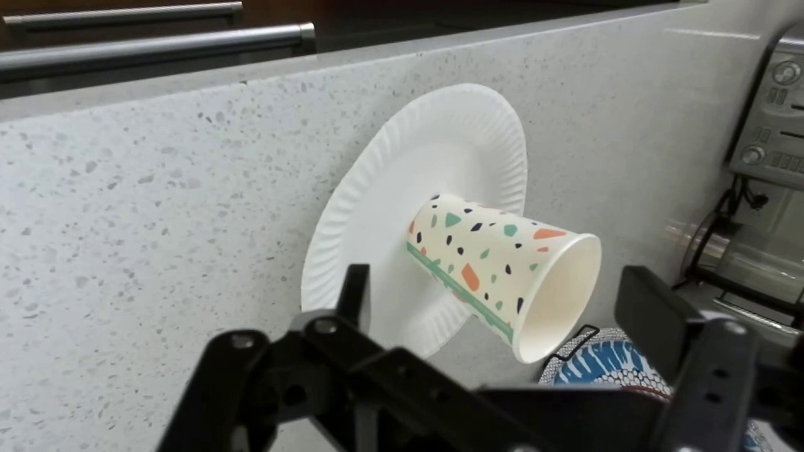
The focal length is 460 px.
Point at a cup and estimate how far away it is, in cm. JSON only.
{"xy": [515, 264], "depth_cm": 26.3}
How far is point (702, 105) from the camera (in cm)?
67.3
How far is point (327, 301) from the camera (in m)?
0.30
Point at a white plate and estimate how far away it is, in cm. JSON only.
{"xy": [448, 146], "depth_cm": 32.0}
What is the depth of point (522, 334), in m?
0.27
